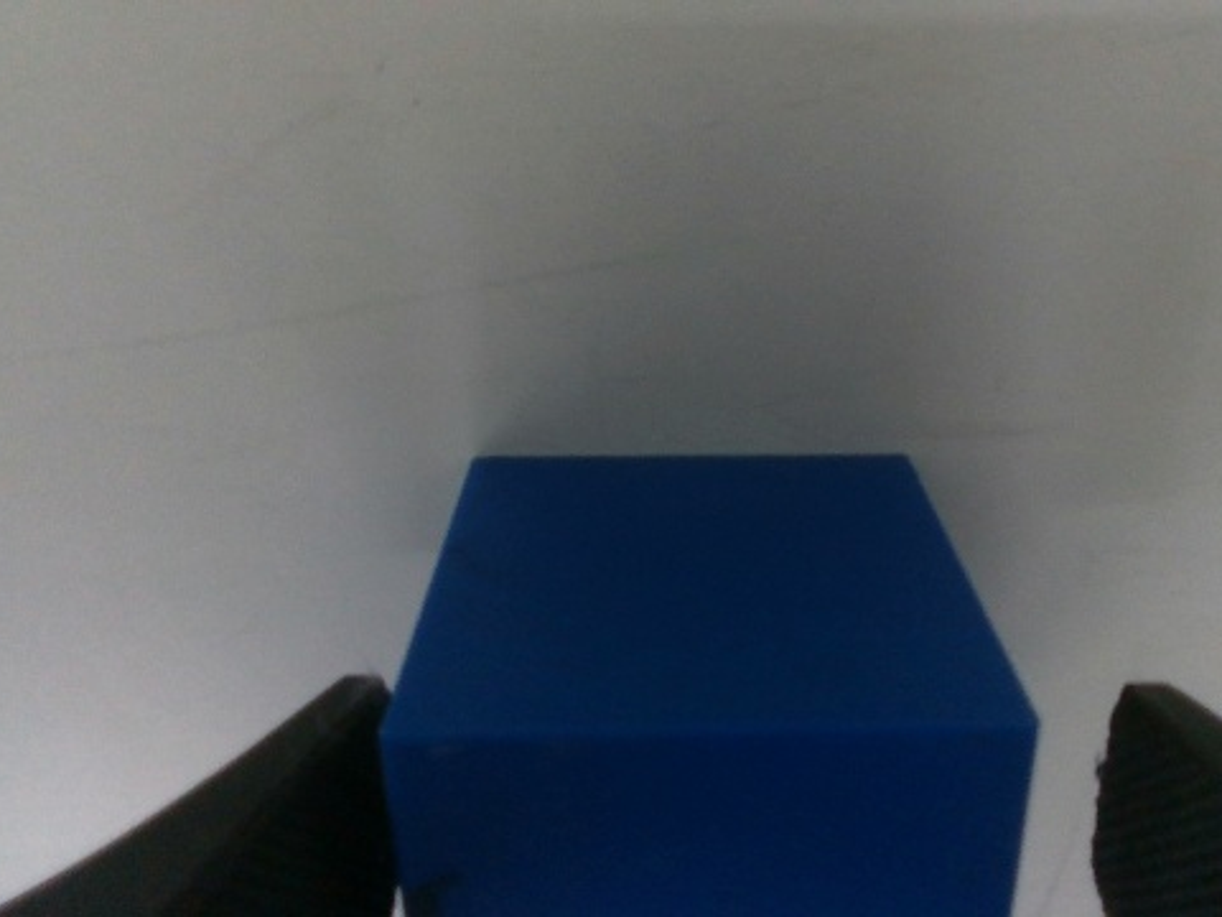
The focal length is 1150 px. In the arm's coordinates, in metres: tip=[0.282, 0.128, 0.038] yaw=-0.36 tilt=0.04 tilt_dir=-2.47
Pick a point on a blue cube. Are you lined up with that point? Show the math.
Blue cube: at (706, 676)
Going straight down, the gripper lands at: (757, 763)
Error right in the image ≈ -0.005 m
Error up in the image ≈ 0.017 m
Image right, in the arm's axes = (cos(yaw), sin(yaw)) = (cos(-0.36), sin(-0.36)) = (0.936, -0.352)
Image up, in the arm's axes = (-sin(yaw), cos(yaw)) = (0.352, 0.936)
Move = error right × image right + error up × image up = -0.005 × (0.936, -0.352) + 0.017 × (0.352, 0.936) = (0.001, 0.018) m
New position = tip + move = (0.282, 0.128) + (0.001, 0.018) = (0.283, 0.146) m
Distance to move = √(0.001² + 0.018²) = 0.018 m
Lined up (within 0.02 m)? 0.018 < 0.02, so yes
